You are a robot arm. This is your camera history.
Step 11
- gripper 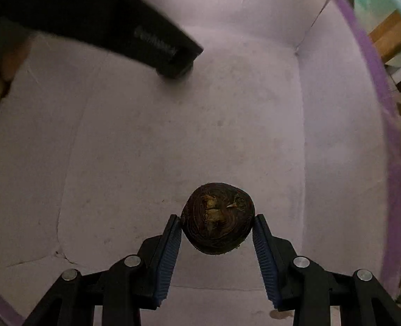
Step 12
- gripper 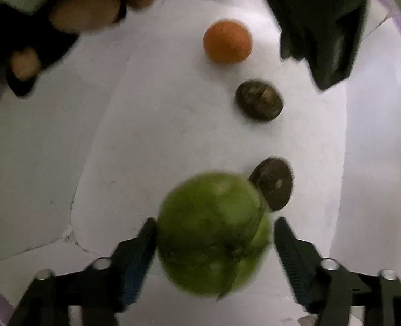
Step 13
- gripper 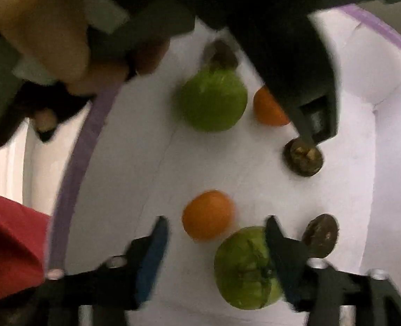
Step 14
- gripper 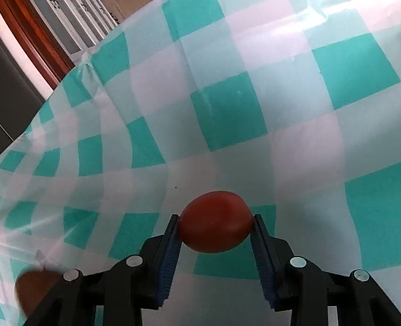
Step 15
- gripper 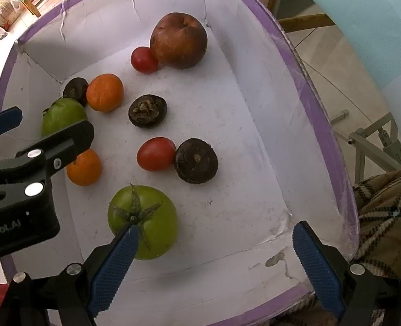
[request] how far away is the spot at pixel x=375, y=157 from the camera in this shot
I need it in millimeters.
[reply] Approximately 271 millimeters.
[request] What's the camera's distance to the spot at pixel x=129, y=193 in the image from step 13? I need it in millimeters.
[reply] Approximately 163 millimeters.
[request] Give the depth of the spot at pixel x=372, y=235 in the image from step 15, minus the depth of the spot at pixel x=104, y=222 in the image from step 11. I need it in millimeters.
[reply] -60 millimeters.
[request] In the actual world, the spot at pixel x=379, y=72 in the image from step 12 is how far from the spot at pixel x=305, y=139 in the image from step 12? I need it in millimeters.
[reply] Approximately 114 millimeters.
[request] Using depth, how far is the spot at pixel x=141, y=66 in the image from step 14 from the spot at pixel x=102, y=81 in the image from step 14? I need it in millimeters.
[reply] Approximately 69 millimeters.
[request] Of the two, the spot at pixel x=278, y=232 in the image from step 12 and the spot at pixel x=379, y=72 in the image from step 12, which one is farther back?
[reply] The spot at pixel x=379, y=72 in the image from step 12.
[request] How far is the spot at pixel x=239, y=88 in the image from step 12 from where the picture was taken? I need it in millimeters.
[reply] Approximately 194 millimeters.
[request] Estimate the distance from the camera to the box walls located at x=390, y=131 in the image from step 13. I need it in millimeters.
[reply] Approximately 182 millimeters.
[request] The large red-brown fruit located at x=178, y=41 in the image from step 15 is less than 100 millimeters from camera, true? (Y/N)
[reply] N.
